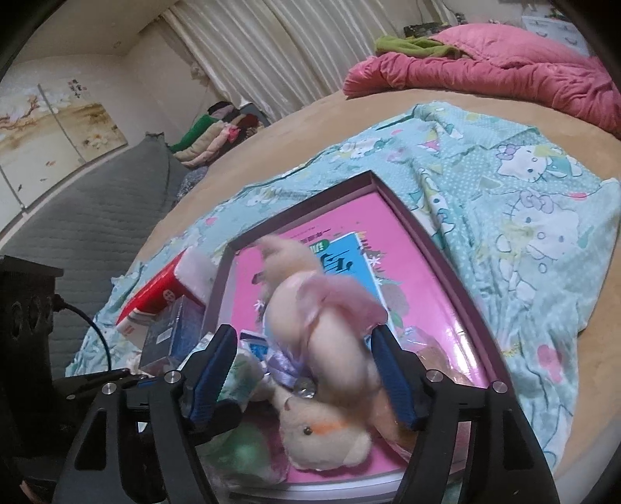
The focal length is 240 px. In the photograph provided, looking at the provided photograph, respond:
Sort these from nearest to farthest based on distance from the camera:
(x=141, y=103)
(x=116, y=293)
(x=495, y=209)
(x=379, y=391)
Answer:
(x=379, y=391) → (x=495, y=209) → (x=116, y=293) → (x=141, y=103)

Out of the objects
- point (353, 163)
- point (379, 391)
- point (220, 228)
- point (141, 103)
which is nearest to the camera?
point (379, 391)

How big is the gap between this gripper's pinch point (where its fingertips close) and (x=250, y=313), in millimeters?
137

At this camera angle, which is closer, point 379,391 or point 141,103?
point 379,391

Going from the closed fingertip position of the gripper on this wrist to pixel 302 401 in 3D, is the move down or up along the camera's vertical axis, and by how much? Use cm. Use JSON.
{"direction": "down", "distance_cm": 3.8}

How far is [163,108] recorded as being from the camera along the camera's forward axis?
2.03 meters

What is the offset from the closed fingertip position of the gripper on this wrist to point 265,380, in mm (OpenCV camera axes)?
(-27, 35, 7)

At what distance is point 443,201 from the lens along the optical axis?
191 mm

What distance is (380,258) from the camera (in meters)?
0.21

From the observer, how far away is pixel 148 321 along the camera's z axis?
0.854 feet

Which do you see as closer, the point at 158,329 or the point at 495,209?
the point at 495,209

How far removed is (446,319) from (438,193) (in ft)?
0.41

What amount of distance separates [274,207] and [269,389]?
0.35m

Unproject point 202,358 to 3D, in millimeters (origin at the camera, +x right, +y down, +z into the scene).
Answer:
(-42, 38, 85)

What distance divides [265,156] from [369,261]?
71.8 centimetres

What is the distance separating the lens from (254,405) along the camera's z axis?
6.25 inches

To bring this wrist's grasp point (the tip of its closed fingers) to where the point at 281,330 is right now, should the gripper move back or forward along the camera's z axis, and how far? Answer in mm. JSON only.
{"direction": "back", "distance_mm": 21}

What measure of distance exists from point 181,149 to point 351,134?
1.74 m

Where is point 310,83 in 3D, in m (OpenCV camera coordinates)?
(0.044, -2.037, 2.115)

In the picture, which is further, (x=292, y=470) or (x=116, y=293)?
(x=116, y=293)

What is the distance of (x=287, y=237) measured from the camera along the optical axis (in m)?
0.31

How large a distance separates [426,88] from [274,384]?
87.0cm

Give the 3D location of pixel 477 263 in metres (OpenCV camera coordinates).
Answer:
(0.127, -0.002, 0.145)

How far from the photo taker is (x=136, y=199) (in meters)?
1.08

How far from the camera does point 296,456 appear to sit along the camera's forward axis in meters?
0.10

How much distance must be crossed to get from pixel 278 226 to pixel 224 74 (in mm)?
2741

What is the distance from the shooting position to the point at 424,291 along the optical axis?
0.17 m
